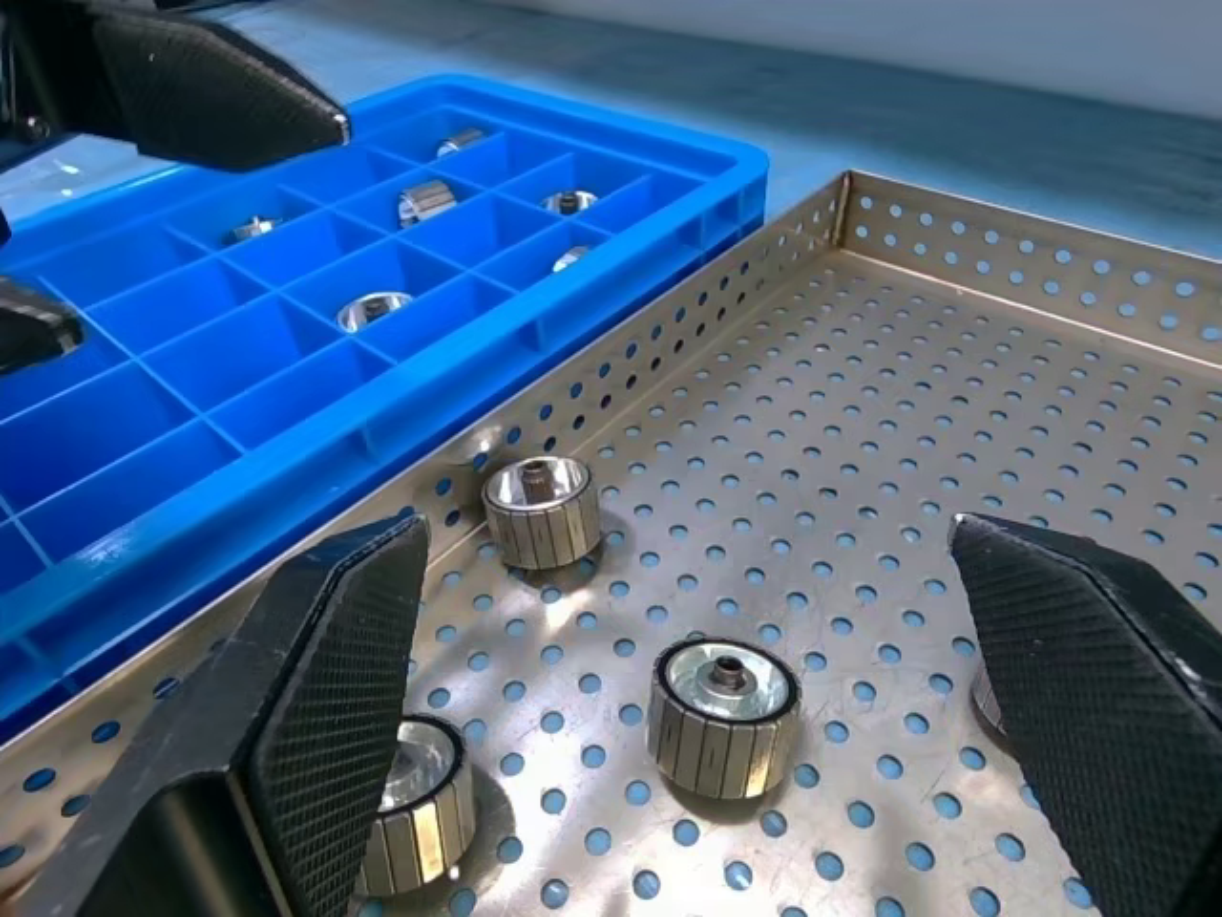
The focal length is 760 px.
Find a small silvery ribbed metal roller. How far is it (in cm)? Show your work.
Location: (722, 698)
Edges: (719, 797), (729, 641)
Span in the image = sqrt((729 - 719)^2 + (797 - 641)^2) = 156 px
Real span: about 3.7 cm
Distance from the camera = focal length * real span / span in the image = 760 * 3.7 / 156 = 18.0 cm
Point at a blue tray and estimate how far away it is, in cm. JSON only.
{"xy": [218, 419], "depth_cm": 25.0}
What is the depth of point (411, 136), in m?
0.433
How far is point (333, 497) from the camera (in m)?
0.214
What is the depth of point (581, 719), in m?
0.203
